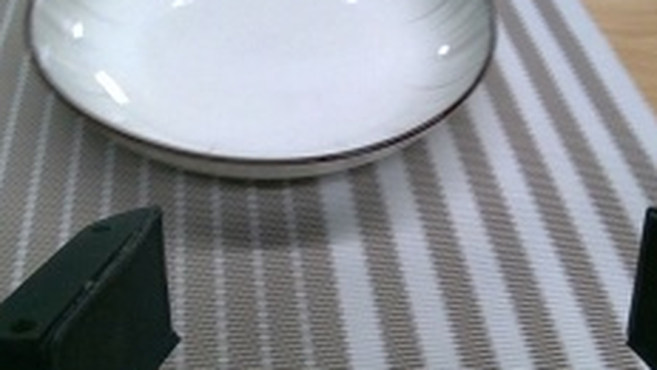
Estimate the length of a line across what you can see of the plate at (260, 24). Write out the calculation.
Physical span ≈ 17.7 cm
Opposite edges: (29, 32), (496, 32)
Apparent span = 496 − 29 = 467 px
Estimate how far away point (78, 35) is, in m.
0.247
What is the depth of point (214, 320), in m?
0.194
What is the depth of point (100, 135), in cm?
23.9
